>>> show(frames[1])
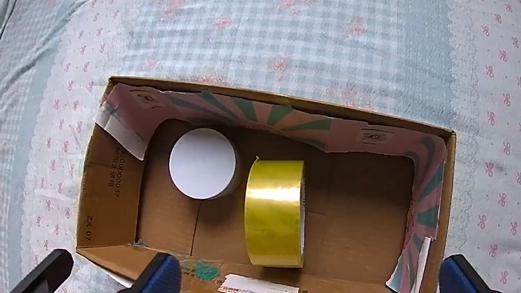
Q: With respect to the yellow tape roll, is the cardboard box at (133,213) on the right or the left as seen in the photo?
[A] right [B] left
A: B
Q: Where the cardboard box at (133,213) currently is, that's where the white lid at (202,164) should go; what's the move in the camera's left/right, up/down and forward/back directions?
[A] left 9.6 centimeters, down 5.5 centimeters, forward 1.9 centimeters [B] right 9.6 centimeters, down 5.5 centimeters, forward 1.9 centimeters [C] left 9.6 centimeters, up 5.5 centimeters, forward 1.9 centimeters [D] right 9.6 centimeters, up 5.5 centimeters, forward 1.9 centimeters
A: A
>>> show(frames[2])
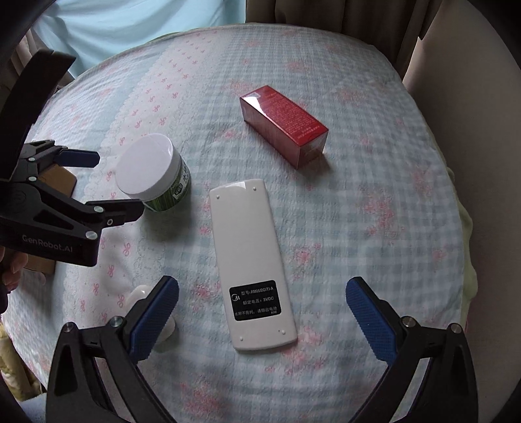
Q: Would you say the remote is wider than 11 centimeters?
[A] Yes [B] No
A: B
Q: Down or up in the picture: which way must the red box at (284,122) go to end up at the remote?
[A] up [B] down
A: B
